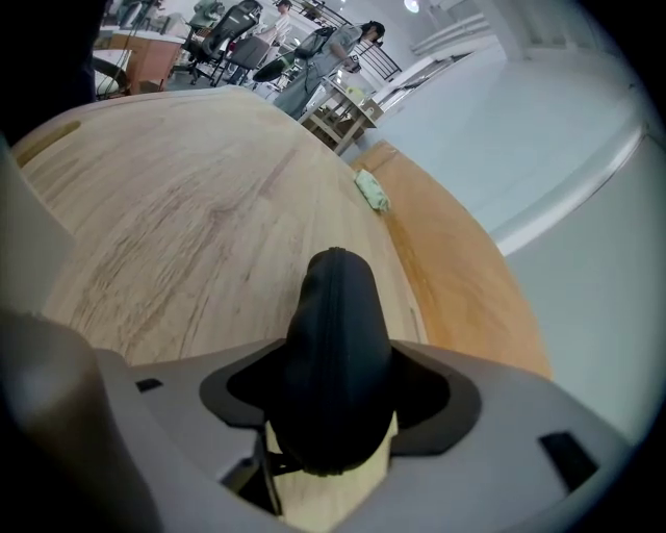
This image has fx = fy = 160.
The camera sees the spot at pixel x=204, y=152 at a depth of 13.9 cm.
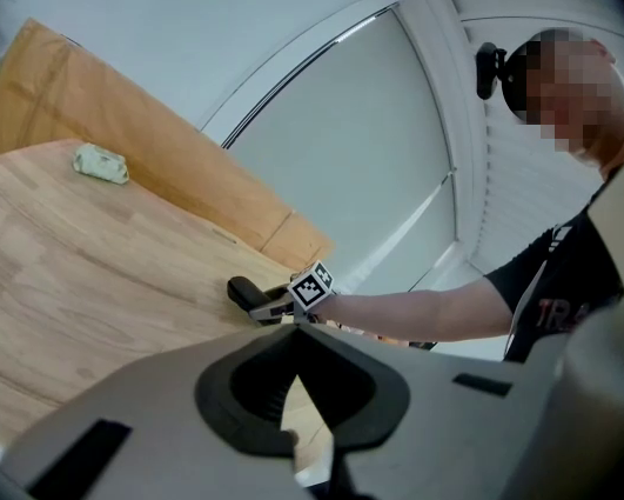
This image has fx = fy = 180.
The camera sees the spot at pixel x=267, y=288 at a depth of 61.4 cm.
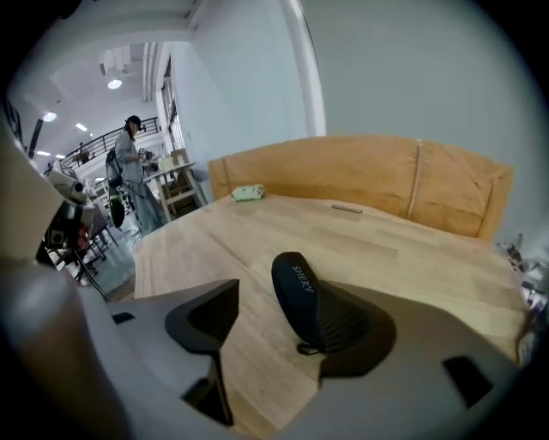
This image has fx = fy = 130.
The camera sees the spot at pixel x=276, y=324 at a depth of 16.6 cm.
